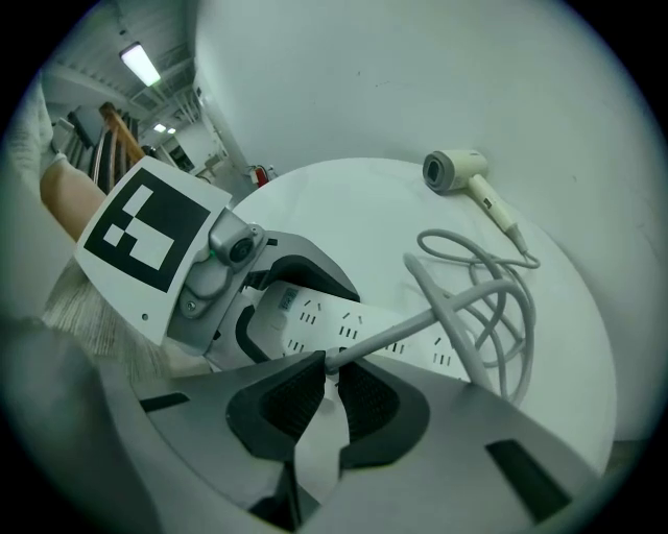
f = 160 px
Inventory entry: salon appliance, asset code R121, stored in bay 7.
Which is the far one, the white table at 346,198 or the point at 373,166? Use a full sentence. For the white table at 346,198 versus the point at 373,166, the deeper object is the point at 373,166.
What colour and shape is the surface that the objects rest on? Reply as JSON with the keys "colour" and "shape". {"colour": "white", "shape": "round"}
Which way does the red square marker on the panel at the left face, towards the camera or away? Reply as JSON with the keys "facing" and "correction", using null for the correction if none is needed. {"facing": "towards the camera", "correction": "the marker is black and white, not red"}
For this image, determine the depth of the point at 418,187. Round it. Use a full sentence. The distance from the camera to the point at 418,187 is 26 cm.
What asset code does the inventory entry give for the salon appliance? Asset code R121
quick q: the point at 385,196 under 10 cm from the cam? No
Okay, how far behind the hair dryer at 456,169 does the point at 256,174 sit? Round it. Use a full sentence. Seen from the camera, the point at 256,174 lies further off than the hair dryer at 456,169 by about 117 cm.
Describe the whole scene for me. A wide-angle view looks past grey and black gripper parts onto a table against a plain wall, where a hair dryer with a looped cord and a white power strip can be seen. To the left is another device carrying a black-and-white square marker, with part of a person's arm behind it. Ceiling lights are visible further back in the room.
